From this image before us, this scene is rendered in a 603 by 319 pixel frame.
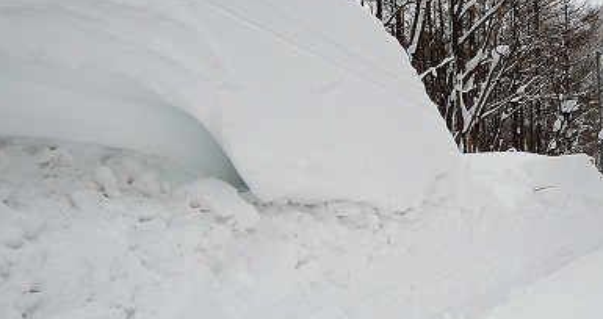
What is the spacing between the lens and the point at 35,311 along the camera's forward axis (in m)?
1.33

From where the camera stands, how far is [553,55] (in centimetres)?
1275

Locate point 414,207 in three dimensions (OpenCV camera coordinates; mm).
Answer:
(791, 328, 3003)

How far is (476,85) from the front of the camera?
34.1ft

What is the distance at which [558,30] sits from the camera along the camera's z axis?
12.6 metres

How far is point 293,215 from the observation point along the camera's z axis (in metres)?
2.21

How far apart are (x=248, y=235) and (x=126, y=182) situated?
525 millimetres

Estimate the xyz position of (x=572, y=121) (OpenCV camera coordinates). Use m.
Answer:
(11.59, -1.62, 17.49)

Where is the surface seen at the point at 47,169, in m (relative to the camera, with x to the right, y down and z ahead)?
(-0.82, 0.03, 1.63)

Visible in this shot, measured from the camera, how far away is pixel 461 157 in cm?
359

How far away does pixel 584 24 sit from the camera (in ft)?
42.2

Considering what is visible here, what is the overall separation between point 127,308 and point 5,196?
49 cm

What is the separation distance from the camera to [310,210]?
92.7 inches

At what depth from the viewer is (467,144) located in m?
8.95
